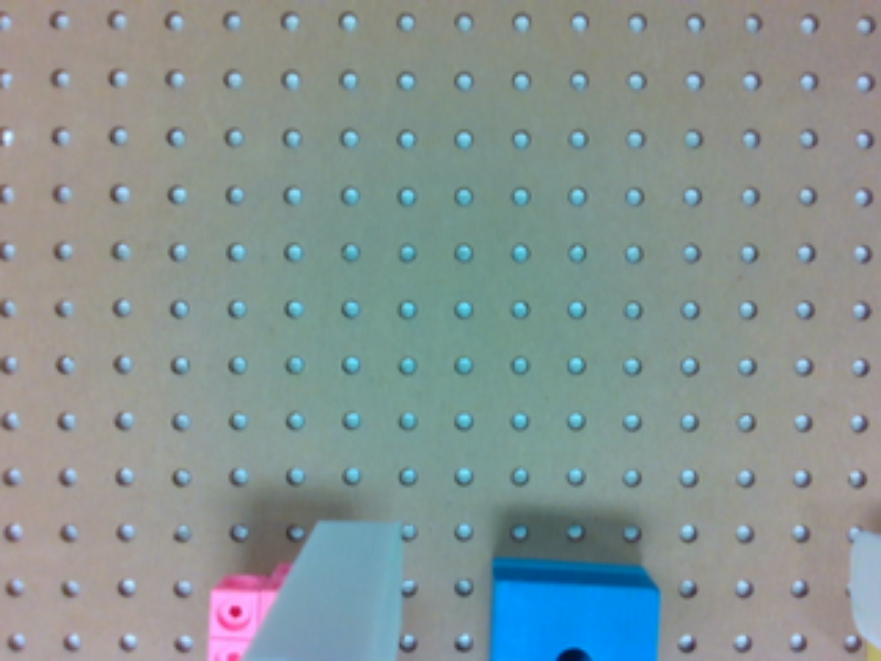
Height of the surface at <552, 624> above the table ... 0.031 meters
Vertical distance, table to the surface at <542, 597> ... 0.031 meters
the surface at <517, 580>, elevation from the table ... 0.028 meters
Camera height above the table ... 0.371 meters
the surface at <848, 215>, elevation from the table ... 0.000 meters
